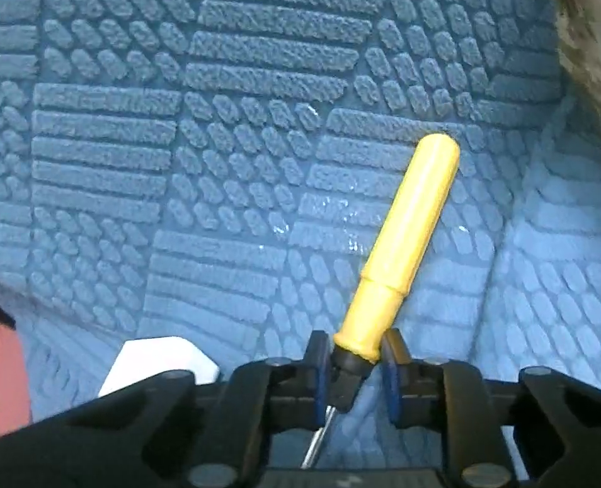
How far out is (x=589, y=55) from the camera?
14.0 centimetres

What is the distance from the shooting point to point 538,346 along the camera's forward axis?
0.152 meters

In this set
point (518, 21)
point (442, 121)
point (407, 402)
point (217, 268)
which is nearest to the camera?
point (407, 402)

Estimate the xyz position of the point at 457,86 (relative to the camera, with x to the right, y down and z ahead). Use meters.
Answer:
(0.053, -0.055, 0.149)

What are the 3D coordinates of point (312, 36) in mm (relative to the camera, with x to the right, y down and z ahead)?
(3, -63, 133)

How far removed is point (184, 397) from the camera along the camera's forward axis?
84mm

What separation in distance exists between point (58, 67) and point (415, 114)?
12.3cm

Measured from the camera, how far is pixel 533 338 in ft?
0.506

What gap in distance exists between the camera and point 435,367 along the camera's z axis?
0.323 ft

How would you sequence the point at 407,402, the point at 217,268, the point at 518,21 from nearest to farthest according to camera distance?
the point at 407,402 < the point at 518,21 < the point at 217,268

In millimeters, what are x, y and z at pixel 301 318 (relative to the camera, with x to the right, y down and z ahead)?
(0, 30, 191)

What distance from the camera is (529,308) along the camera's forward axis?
0.519 feet

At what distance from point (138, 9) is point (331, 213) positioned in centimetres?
10.4

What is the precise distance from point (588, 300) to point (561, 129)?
0.230 feet

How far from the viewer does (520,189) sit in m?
0.172

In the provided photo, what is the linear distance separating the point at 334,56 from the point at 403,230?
0.193ft

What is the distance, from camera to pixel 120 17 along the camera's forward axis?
12.2 centimetres

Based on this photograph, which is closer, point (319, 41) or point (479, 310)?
point (319, 41)

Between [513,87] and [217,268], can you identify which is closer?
[513,87]

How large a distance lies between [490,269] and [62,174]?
16.9 cm

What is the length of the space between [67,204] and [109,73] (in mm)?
62

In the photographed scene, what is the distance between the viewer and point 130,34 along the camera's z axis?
0.127m

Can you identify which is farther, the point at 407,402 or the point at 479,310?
the point at 479,310
